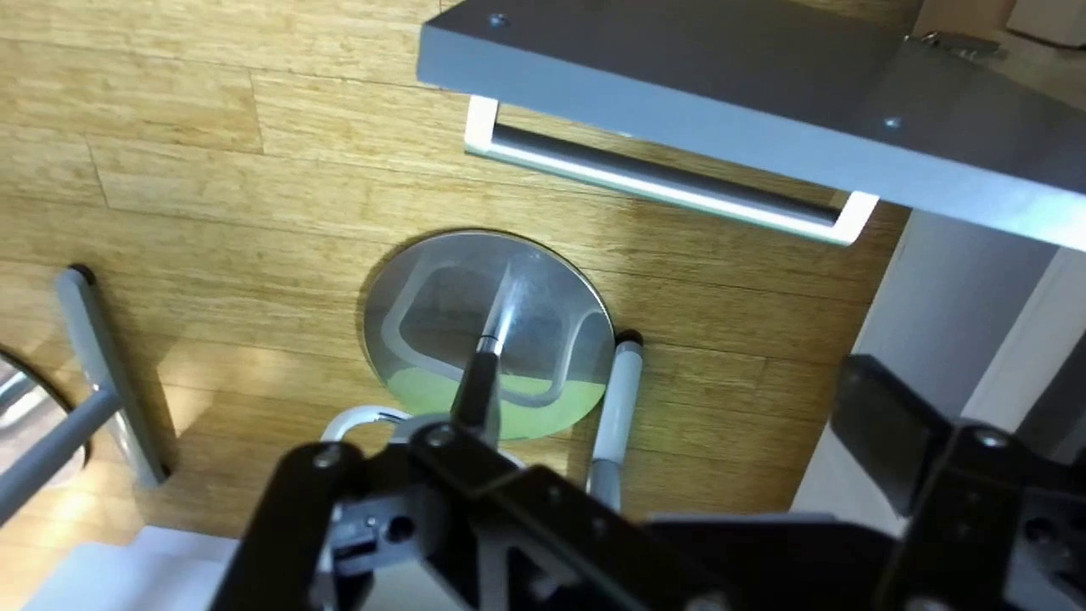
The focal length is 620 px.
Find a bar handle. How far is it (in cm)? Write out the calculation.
Pixel: (666, 182)
Opposite edges: (467, 122), (865, 223)
Size in the image = √((865 - 467)² + (223 - 122)²) = 411 px
Actual size ≈ 17.2 cm
Distance from the camera = focal length × actual size / size in the image = 620 × 17.2 / 411 = 25.9 cm
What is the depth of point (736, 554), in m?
0.088
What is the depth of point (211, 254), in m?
1.151
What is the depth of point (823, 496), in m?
1.043
